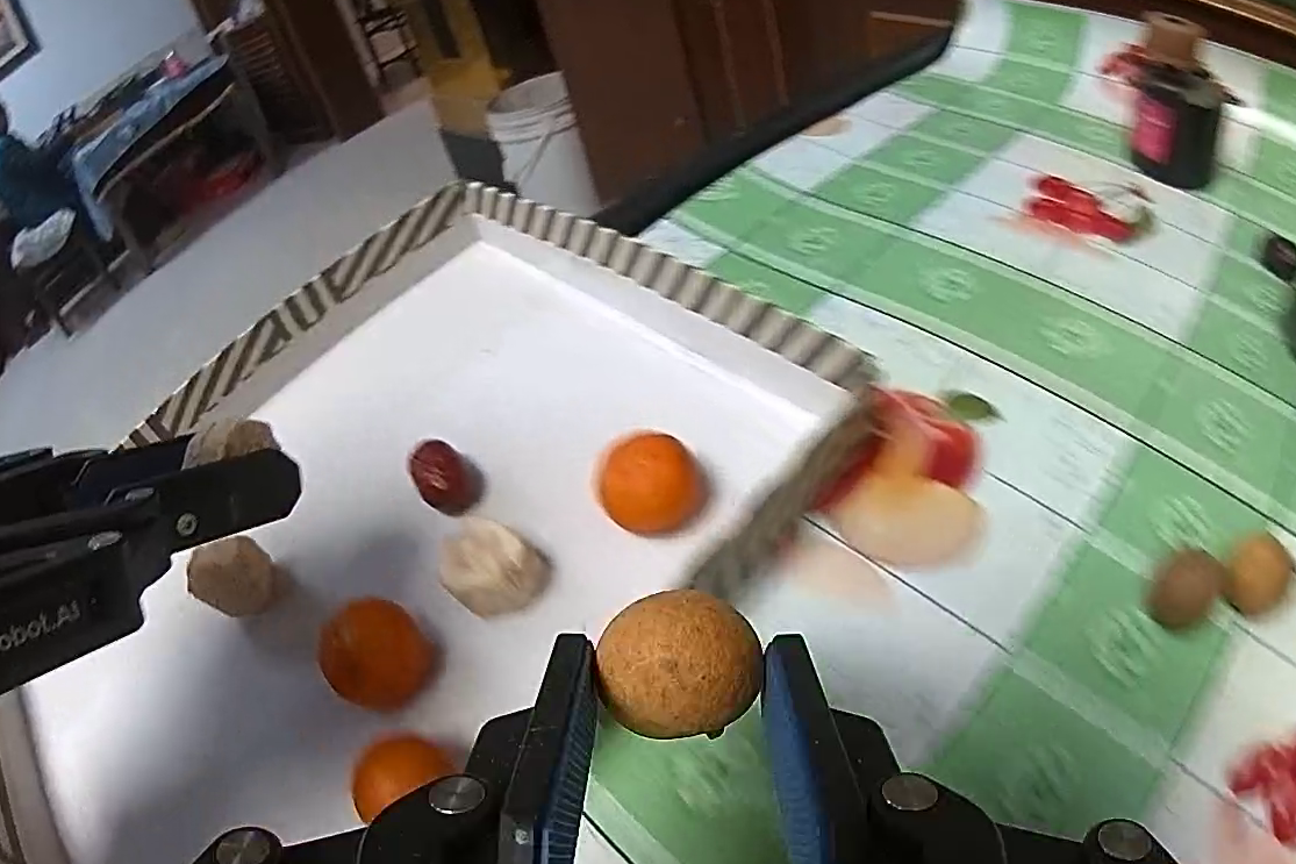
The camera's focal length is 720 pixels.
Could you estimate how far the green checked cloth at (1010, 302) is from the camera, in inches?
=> Looks like 10.2 in.
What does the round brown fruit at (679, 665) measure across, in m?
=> Something like 0.027 m.
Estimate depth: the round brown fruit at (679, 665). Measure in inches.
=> It's about 4.3 in away.
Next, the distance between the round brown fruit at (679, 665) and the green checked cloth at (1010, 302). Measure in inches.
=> 8.9 in
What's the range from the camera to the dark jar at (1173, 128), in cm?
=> Close to 27.2 cm.
